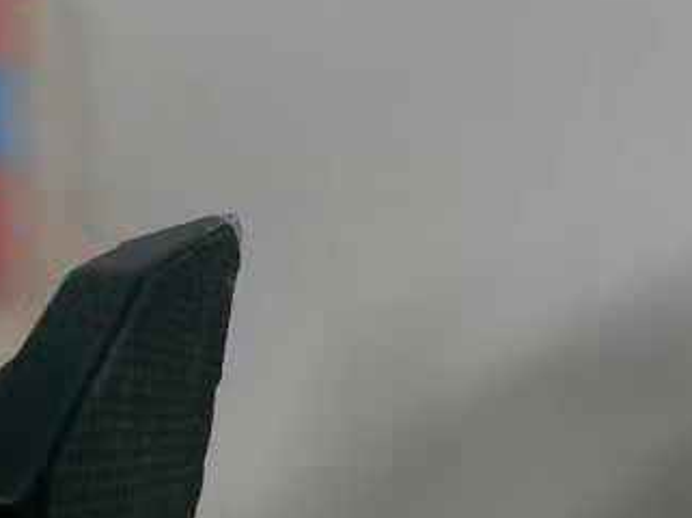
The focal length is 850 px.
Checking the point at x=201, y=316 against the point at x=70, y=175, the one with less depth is the point at x=201, y=316.
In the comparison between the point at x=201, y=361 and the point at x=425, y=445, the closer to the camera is the point at x=201, y=361.
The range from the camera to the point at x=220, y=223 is 9.8 cm.
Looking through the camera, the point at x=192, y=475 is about 8.8 cm away.
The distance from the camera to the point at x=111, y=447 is 7.0 cm.
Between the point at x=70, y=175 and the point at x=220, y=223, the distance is 10.0 cm.
